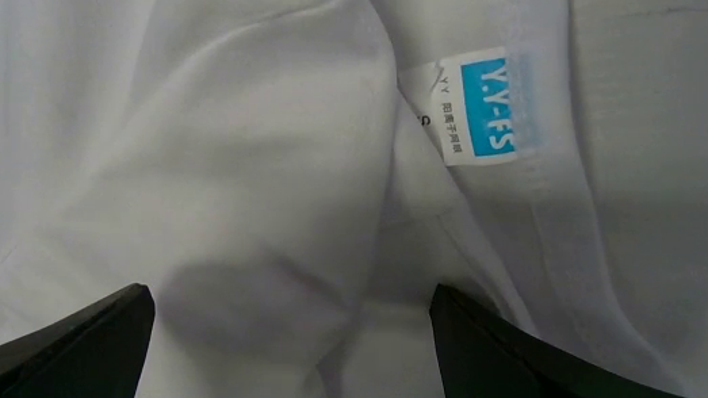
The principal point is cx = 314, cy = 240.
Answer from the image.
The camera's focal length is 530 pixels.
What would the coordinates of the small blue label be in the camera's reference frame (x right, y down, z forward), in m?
0.037, -0.036, 0.116
